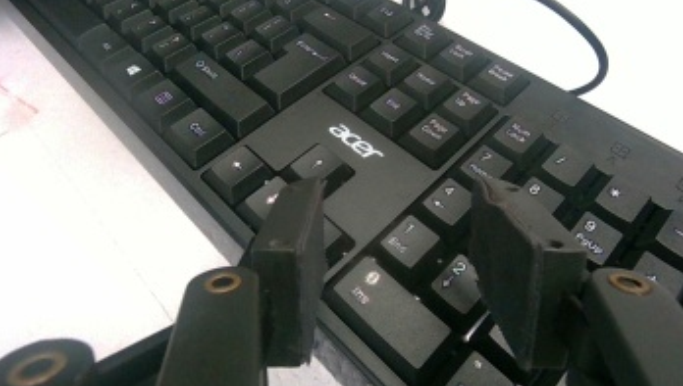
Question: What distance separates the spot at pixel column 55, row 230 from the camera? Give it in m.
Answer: 0.155 metres

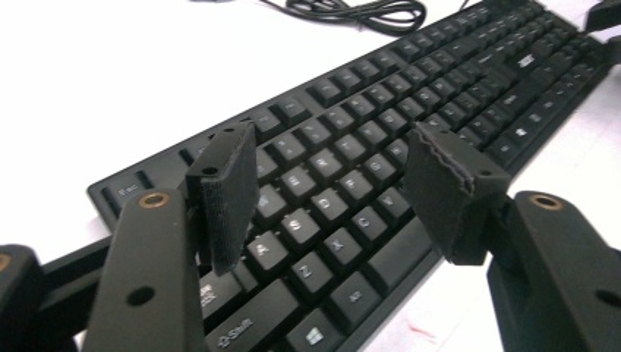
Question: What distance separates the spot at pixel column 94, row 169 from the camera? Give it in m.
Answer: 0.164 metres

